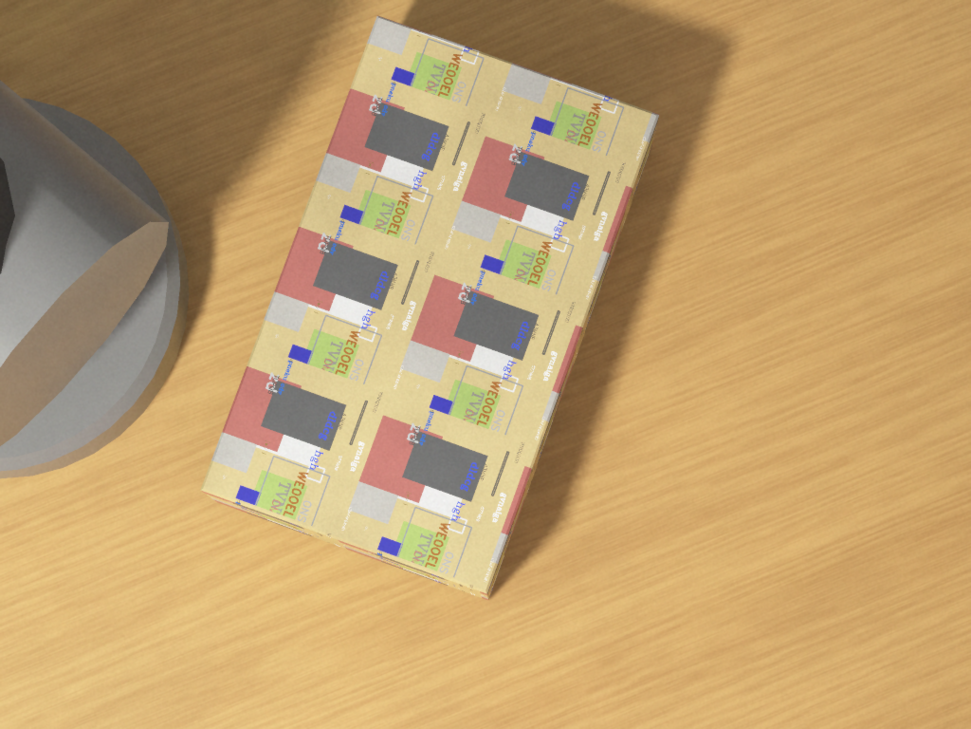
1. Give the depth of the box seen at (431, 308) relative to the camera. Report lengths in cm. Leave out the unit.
98.0
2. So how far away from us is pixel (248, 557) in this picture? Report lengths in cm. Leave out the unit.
102.8
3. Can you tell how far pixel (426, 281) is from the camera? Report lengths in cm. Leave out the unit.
98.1
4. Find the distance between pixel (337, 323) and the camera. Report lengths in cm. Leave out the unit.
98.0
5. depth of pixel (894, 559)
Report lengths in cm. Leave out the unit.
102.5
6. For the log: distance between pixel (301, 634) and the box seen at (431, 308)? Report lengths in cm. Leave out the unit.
13.0
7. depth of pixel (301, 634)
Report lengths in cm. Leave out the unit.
102.4
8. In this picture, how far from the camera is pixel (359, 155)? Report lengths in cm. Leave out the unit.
98.7
